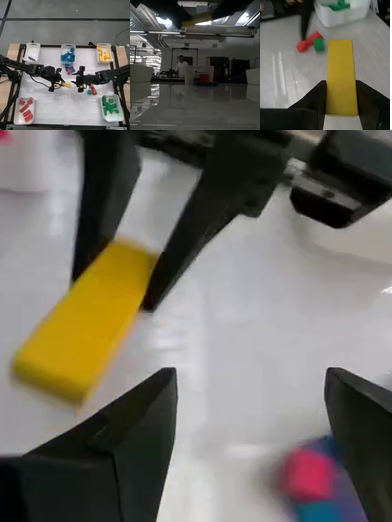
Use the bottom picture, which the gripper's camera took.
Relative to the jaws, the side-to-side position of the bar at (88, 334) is 5.2 cm to the left.
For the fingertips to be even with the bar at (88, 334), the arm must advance 1.5 cm.
